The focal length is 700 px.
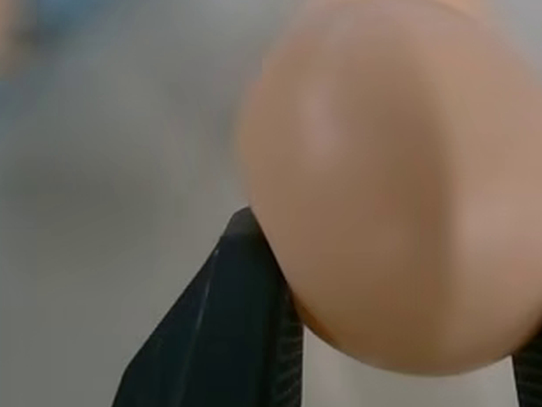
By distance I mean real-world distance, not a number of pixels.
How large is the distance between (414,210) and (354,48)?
0.062 ft

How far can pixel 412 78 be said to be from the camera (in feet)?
0.220

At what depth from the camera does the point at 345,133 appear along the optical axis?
69mm

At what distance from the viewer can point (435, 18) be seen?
0.241 ft

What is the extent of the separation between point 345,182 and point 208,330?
0.062 ft

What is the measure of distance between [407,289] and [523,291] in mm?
11

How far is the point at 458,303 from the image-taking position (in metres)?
0.063

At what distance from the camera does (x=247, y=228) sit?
0.077 metres

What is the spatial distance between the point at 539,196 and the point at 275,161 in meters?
0.027

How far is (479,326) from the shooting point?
0.064m

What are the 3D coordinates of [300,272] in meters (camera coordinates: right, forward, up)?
(0.003, 0.071, -0.007)

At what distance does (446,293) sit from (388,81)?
2.1 centimetres

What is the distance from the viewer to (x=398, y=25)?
7.1 centimetres

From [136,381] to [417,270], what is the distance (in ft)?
0.090

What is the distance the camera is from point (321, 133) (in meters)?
0.070

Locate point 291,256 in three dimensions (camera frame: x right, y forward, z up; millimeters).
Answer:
(2, 71, -5)

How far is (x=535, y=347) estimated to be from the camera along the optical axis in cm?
7.3

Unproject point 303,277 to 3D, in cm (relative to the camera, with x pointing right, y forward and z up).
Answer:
(0.3, 7.1, -0.7)
